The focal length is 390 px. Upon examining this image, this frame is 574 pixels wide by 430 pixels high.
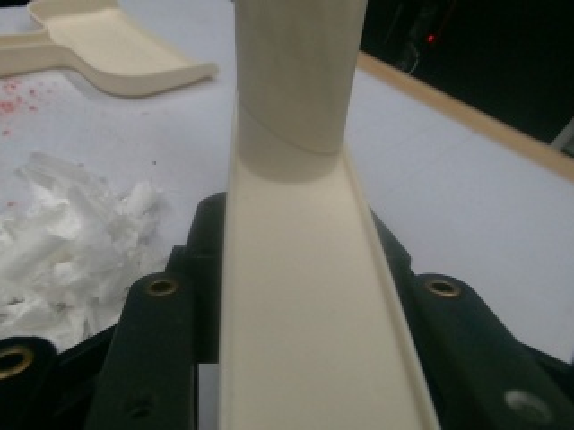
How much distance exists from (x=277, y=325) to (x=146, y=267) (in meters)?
0.133

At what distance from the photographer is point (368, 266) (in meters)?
0.079

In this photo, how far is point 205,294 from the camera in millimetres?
78

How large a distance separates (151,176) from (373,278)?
7.42 inches

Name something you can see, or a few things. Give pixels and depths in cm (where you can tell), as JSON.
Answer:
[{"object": "shreds", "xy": [38, 260]}, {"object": "brush", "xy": [300, 223], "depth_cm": 8.6}]

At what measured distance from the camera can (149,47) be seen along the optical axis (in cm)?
35.8

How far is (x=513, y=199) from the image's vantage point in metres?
0.305

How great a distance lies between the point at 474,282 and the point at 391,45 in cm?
163.2

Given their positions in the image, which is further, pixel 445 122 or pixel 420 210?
pixel 445 122

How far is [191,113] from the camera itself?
29.4 centimetres

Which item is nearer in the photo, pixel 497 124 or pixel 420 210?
pixel 420 210

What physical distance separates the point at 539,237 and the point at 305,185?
0.247 meters

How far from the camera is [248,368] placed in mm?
63

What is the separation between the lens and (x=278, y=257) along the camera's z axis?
79 mm

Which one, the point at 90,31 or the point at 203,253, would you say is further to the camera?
the point at 90,31

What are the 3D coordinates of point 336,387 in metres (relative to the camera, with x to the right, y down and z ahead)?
(0.007, 0.027, 0.061)

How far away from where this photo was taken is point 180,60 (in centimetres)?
35.0

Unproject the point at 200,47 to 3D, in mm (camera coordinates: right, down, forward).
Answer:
(-88, -168, 383)
